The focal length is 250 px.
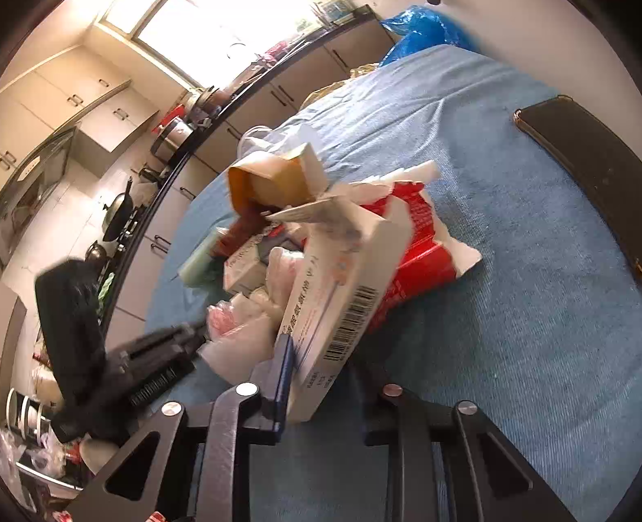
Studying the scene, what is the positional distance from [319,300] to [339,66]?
1.43m

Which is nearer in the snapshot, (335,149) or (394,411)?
(394,411)

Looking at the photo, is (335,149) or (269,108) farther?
(269,108)

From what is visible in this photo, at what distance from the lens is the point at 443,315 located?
114 millimetres

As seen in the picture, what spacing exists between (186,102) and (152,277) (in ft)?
4.71

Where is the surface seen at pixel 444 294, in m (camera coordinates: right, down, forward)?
(0.065, 0.017, 0.120)

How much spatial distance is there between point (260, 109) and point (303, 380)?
60.54 inches

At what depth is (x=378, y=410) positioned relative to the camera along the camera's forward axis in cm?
7.1

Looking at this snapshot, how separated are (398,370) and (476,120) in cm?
20.9

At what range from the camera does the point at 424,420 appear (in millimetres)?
60

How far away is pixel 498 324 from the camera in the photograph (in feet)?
0.31

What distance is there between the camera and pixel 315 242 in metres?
0.11

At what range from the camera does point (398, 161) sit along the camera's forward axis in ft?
0.63

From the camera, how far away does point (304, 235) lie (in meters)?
0.16

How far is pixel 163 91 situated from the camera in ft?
4.64

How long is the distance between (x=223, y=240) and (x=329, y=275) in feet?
0.50

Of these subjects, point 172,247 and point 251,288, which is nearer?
point 251,288

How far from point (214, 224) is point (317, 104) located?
0.29 metres

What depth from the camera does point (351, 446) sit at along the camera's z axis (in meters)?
0.10

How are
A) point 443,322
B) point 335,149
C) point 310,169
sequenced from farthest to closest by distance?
point 335,149 > point 310,169 > point 443,322

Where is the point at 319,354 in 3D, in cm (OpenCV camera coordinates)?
(0.0, 3.5, 8.8)

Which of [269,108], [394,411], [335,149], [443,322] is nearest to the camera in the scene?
[394,411]

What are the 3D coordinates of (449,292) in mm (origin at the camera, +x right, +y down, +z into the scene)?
(68, 16, 118)
